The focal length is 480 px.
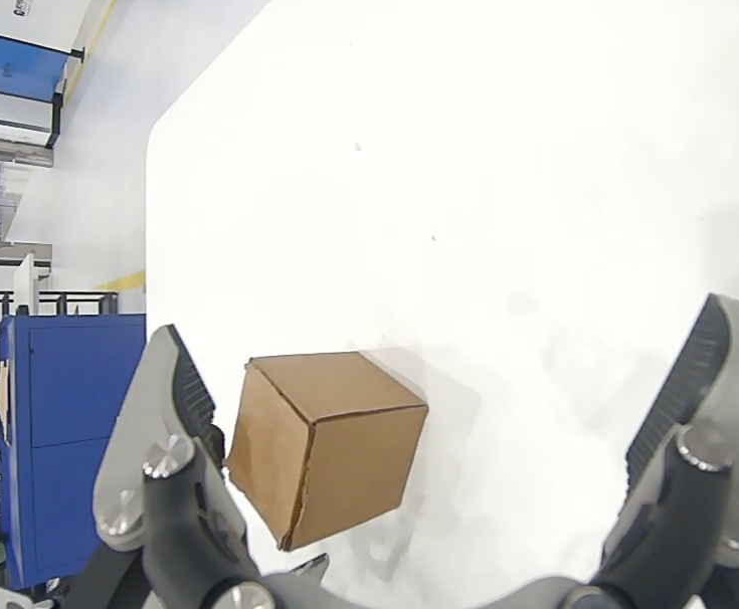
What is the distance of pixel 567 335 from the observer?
0.741 ft

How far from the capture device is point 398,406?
28.1 centimetres

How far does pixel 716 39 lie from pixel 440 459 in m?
0.246

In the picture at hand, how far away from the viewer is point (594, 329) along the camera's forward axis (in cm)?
21.6

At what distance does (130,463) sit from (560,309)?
0.652 feet

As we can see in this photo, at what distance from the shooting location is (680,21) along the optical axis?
0.188m

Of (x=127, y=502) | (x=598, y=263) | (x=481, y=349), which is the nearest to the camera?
(x=127, y=502)

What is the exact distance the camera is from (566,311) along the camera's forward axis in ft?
0.745

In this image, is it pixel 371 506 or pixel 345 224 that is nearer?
pixel 371 506

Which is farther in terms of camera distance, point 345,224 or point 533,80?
point 345,224

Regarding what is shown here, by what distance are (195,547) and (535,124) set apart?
0.241m

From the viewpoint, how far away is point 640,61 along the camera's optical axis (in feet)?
0.659

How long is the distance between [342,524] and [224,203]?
1.228ft

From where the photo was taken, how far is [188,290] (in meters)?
0.617

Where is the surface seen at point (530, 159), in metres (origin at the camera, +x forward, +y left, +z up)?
(0.244, -0.086, 0.075)

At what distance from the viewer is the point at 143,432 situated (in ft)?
0.302

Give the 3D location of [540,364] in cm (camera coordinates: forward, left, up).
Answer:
(23.7, -8.8, -3.0)

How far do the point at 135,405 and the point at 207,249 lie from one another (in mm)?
503

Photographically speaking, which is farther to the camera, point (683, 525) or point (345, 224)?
point (345, 224)

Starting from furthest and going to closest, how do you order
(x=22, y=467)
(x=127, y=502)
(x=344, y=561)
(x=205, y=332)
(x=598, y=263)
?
(x=22, y=467), (x=205, y=332), (x=344, y=561), (x=598, y=263), (x=127, y=502)

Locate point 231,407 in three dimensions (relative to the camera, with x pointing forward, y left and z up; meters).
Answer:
(0.509, 0.136, -0.106)

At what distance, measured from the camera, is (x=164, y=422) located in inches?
3.64

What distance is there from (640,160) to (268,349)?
343mm
